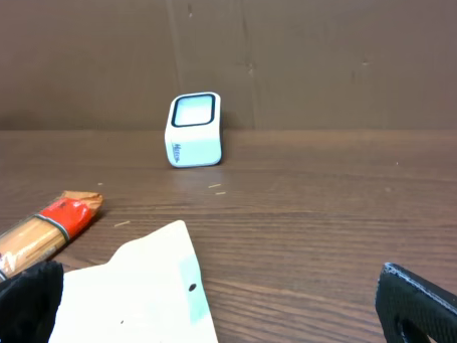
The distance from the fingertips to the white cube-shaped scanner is 430 mm.
